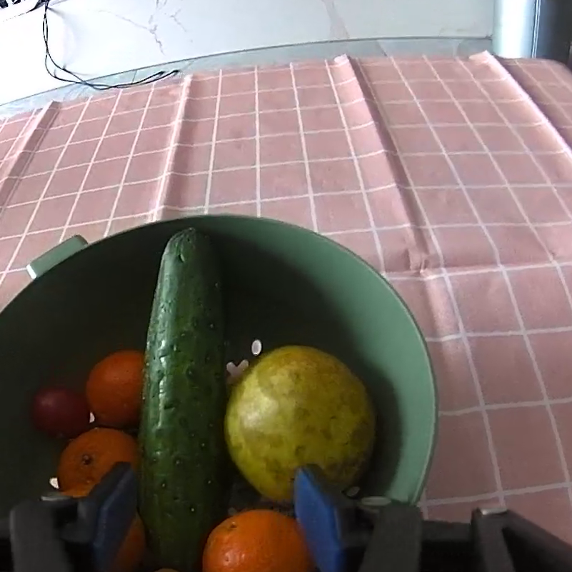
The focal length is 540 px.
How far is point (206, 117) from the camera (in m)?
0.474
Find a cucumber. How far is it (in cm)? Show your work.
Pixel: (183, 381)
Edges: (141, 405), (225, 404)
Size in the image = √((225 - 141)² + (405 - 404)²) = 84 px
Actual size ≈ 3.6 cm
Distance = focal length · actual size / size in the image = 540 · 3.6 / 84 = 23.1 cm
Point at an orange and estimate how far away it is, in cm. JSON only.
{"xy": [258, 556], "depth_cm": 18.5}
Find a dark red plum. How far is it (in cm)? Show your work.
Pixel: (58, 410)
Edges: (61, 388), (61, 438)
Size in the image = 438 - 388 = 50 px
Actual size ≈ 2.4 cm
Distance = focal length · actual size / size in the image = 540 · 2.4 / 50 = 25.9 cm
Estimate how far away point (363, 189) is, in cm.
36.6
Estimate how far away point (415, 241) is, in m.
0.321
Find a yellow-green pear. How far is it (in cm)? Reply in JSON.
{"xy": [301, 417], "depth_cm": 19.8}
